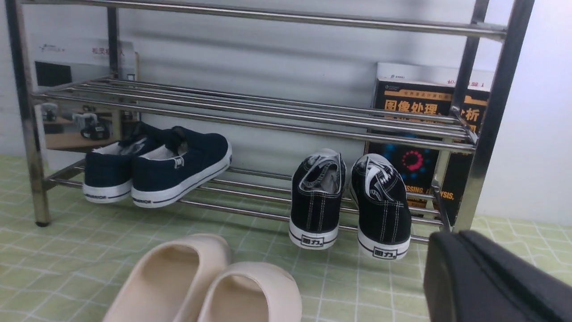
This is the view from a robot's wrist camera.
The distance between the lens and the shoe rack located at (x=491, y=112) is 483 mm.
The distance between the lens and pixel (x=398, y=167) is 803 mm.
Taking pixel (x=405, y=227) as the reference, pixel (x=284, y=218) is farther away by 182 mm.
